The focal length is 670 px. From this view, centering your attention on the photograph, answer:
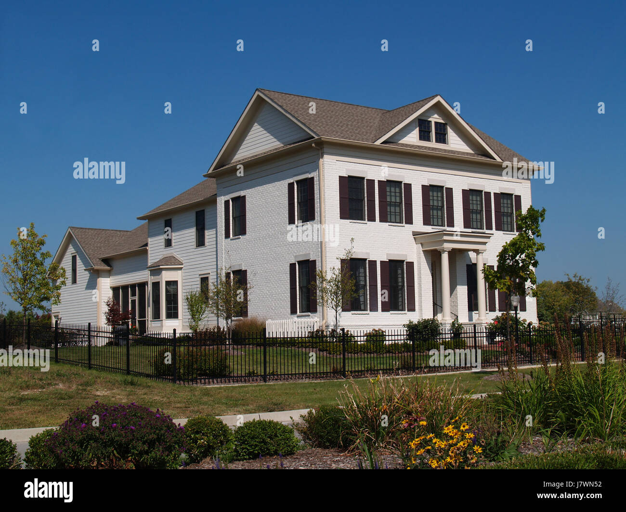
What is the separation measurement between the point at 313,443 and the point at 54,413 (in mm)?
6400

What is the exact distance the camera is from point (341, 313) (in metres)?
27.8

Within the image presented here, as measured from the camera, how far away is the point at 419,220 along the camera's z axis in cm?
3095

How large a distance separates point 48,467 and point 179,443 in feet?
5.09

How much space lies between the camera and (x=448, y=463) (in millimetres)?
7945

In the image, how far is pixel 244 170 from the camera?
33.2m

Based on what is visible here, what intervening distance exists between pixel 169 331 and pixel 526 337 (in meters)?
19.1

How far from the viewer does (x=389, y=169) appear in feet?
99.2

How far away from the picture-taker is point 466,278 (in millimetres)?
31844

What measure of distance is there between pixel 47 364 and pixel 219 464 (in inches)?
538

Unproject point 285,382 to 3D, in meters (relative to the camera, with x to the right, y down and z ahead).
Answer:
(-0.77, 3.58, 18.84)

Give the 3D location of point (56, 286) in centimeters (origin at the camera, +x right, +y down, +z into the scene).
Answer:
(-1456, 171, 3797)

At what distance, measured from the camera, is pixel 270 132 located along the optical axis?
3192 centimetres

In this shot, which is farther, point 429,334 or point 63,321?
point 63,321

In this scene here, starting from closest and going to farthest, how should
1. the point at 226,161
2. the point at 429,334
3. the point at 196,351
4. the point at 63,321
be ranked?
the point at 196,351 < the point at 429,334 < the point at 226,161 < the point at 63,321

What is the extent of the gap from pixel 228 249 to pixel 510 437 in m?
25.6

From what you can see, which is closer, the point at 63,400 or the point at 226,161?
the point at 63,400

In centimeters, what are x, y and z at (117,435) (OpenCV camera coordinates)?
(-232, 214, 796)

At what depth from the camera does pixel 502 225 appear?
34.1 metres

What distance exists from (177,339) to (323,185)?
12.0 metres

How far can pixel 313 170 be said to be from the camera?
94.8 feet

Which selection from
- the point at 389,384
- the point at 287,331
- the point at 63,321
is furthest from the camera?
the point at 63,321

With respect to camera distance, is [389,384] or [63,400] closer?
[389,384]
